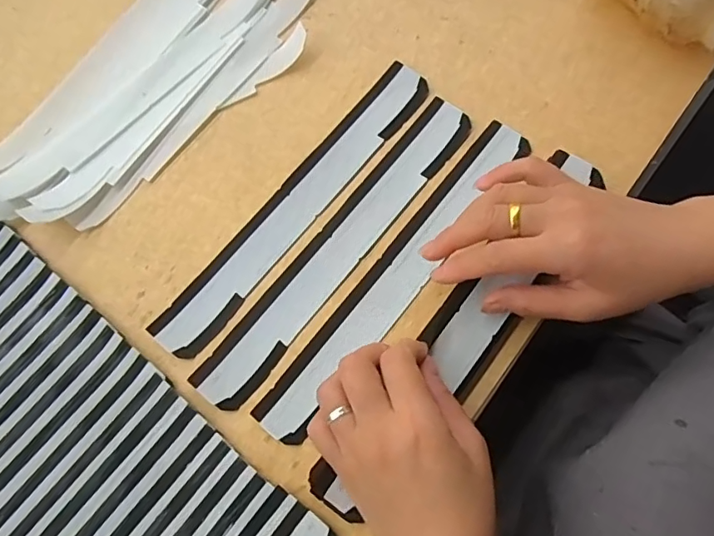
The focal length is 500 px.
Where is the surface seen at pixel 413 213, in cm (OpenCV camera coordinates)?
(3.9, -3.8, 34.4)

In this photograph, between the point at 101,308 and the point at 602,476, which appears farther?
the point at 101,308

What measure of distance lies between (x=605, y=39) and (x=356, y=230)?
0.237 metres

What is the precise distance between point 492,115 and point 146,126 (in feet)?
0.827

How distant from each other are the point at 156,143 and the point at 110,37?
0.342 feet

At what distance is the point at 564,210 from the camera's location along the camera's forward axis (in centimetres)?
26.5

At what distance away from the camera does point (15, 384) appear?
324 mm

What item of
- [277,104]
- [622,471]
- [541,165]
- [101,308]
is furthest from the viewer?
[277,104]

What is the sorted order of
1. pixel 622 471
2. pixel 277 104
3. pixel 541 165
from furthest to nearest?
pixel 277 104 > pixel 541 165 > pixel 622 471

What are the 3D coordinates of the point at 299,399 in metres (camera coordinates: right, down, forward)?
(-0.037, 0.083, 0.316)

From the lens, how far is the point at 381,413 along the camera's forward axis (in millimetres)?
248

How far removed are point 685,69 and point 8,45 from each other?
0.510m

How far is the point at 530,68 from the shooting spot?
1.209ft

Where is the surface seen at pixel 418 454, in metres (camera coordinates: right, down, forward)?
(0.029, 0.087, 0.233)

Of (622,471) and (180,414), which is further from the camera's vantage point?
(180,414)

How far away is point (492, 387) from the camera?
308 millimetres

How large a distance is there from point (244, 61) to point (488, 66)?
184mm

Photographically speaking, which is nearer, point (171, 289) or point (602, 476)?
point (602, 476)

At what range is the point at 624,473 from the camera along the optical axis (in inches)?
8.47

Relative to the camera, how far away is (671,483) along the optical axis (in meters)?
0.201

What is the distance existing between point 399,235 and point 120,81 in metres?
0.240

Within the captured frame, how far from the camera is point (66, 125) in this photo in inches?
14.37

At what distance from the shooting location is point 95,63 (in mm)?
383
